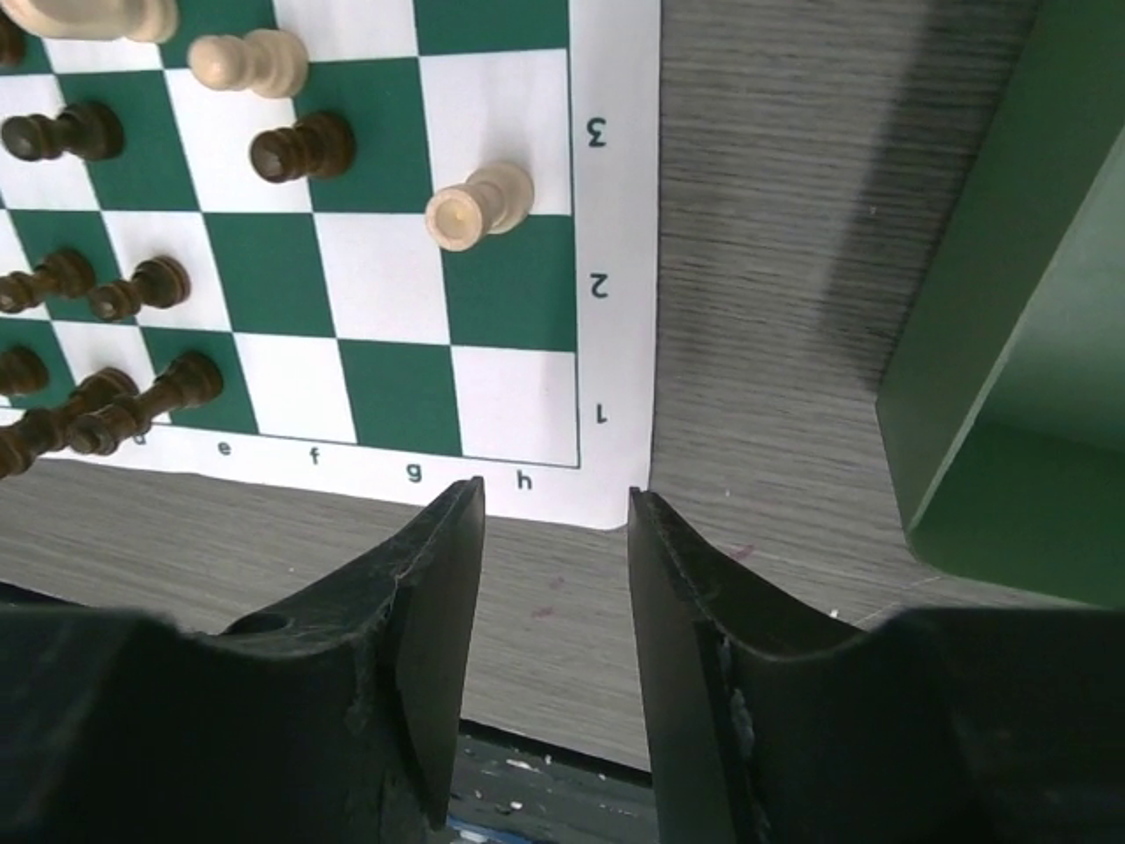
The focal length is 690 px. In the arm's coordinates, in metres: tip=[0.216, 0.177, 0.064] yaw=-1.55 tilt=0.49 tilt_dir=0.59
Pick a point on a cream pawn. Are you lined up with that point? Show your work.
Cream pawn: at (475, 208)
Spot straight below the gripper: (606, 406)
Error right in the image ≈ -0.023 m
Error up in the image ≈ 0.057 m
Image right, in the arm's axes = (cos(yaw), sin(yaw)) = (cos(-1.55), sin(-1.55)) = (0.021, -1.000)
Image up, in the arm's axes = (-sin(yaw), cos(yaw)) = (1.000, 0.021)
Move = error right · image right + error up · image up = -0.023 · (0.021, -1.000) + 0.057 · (1.000, 0.021) = (0.057, 0.024) m
Target = tip + move = (0.216, 0.177) + (0.057, 0.024) = (0.273, 0.201) m
Distance to move = √(0.057² + 0.024²) = 0.062 m
Lined up (within 0.02 m)? 0.062 ≥ 0.02, so no
